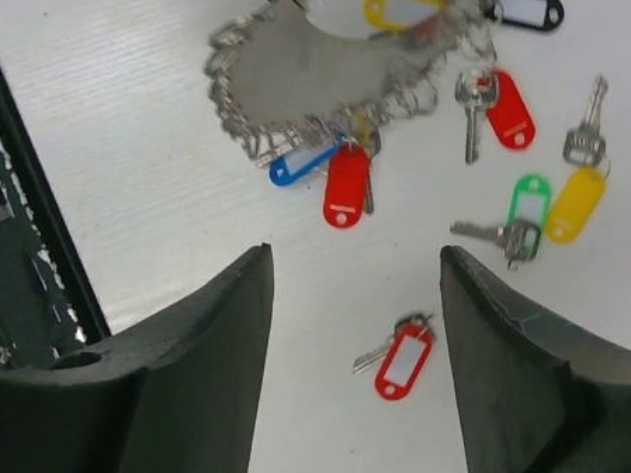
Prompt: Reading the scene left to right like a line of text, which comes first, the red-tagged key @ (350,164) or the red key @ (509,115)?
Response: The red-tagged key

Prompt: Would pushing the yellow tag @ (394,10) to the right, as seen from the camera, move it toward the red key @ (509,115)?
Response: Yes

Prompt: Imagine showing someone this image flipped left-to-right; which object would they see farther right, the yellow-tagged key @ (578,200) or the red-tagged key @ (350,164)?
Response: The red-tagged key

